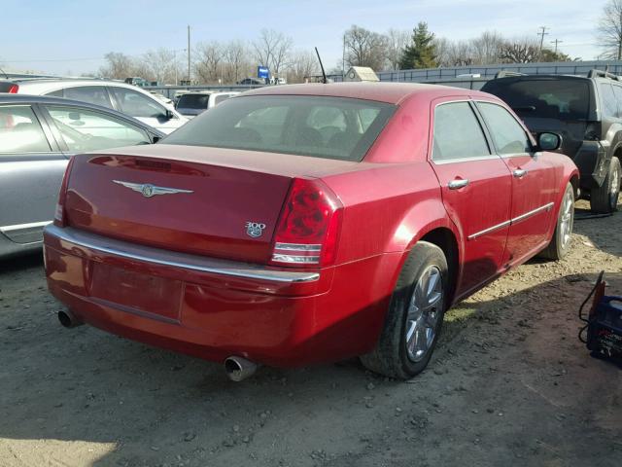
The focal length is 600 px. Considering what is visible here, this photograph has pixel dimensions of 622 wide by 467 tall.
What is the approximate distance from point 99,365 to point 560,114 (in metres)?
6.27

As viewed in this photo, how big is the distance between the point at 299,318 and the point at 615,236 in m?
5.34

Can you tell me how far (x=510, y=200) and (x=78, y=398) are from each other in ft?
9.73

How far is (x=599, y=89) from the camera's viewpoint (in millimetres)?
7508

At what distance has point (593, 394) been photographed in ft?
10.4

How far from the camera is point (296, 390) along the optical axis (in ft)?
10.3

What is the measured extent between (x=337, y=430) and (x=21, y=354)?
6.33ft

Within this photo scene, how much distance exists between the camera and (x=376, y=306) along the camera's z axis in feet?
9.35

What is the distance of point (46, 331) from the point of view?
3.82 m

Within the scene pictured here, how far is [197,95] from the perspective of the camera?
1819 cm

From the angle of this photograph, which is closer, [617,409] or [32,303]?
[617,409]

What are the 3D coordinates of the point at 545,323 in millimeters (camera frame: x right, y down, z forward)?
(1614, 618, 4137)

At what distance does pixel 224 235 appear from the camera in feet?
8.39

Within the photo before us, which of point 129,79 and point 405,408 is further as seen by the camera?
point 129,79

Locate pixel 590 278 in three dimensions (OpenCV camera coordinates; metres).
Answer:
(2.38, 0.39, 5.13)

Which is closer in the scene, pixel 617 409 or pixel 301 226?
pixel 301 226

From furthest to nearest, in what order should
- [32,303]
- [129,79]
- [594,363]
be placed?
[129,79] → [32,303] → [594,363]

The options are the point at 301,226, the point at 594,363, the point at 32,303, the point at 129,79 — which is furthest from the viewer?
the point at 129,79

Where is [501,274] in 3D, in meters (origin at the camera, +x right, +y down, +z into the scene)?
(1.36, 0.30, 4.31)

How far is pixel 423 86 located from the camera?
3762mm

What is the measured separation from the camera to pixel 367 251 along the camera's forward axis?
273cm

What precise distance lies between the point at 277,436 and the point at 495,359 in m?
1.51

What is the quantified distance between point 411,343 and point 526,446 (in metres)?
0.76
